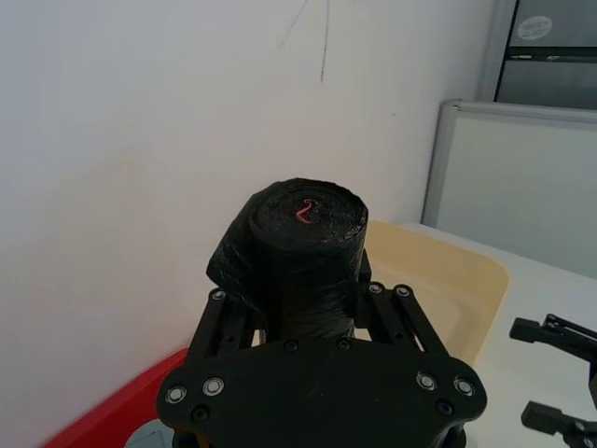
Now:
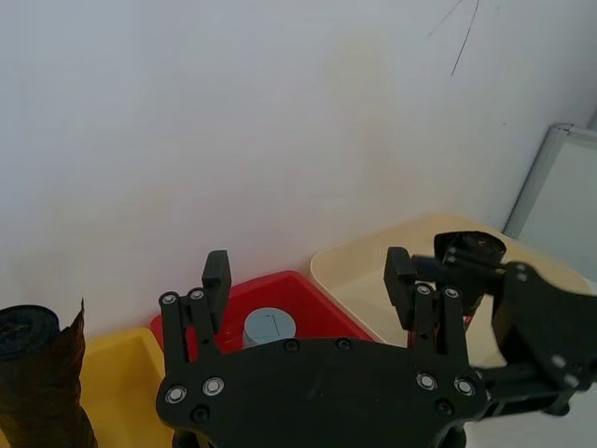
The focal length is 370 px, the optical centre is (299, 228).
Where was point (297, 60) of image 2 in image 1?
[108, 116]
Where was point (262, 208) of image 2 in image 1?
[125, 296]
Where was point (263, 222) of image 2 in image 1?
[133, 310]
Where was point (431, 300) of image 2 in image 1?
on the gripper
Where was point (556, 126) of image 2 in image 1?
[446, 103]
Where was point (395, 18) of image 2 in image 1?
[230, 37]
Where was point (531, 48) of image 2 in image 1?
[400, 35]
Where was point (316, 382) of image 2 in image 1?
on the gripper
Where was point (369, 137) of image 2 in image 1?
[242, 174]
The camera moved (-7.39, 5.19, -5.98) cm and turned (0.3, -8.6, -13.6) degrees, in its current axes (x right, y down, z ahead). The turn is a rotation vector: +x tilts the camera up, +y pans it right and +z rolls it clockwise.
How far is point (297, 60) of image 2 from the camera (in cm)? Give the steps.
Match in image 1: (108, 116)
Lens distortion: small
Corrected for the turn = (108, 116) rotated by (-0.3, 8.6, 13.6) degrees = (202, 91)
Shift in x = 202 - 297 = -95 px
Pixels from centre = 202 - 299 = -97 px
Depth = (focal length × move right - pixels from centre × move ahead) / shift = (370 × (-7.39) - (-97) × (-5.98)) / (-95) = (-2734.3 - 580.06) / (-95) = -3314.36 / (-95) = 34.9 cm
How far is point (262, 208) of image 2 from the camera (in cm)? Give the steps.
Match in image 1: (125, 296)
Lens distortion: small
Corrected for the turn = (125, 296) rotated by (-0.3, 8.6, 13.6) degrees = (178, 260)
Shift in x = 178 - 262 = -84 px
Pixels from centre = 178 - 299 = -121 px
Depth = (focal length × move right - pixels from centre × move ahead) / shift = (370 × (-7.39) - (-121) × (-5.98)) / (-84) = (-2734.3 - 723.58) / (-84) = -3457.88 / (-84) = 41.2 cm
